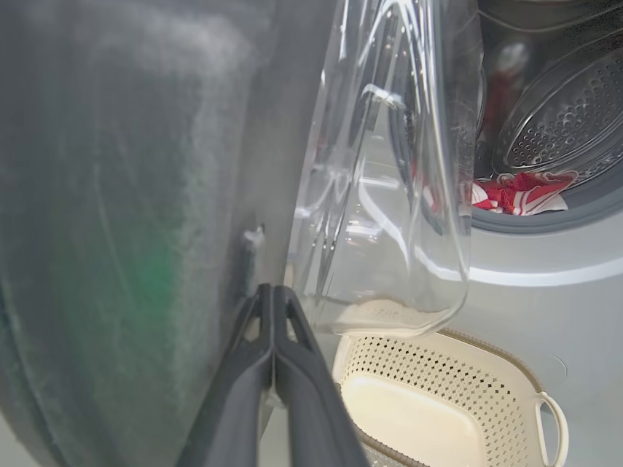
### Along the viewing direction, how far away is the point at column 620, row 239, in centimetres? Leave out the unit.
46.6

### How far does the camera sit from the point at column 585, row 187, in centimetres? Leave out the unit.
47.4

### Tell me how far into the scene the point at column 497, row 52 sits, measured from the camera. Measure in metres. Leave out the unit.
0.674

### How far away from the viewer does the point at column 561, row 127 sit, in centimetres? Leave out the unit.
69.8

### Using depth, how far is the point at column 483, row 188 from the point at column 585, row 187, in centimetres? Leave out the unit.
11.5

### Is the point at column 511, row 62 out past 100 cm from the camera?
Nope

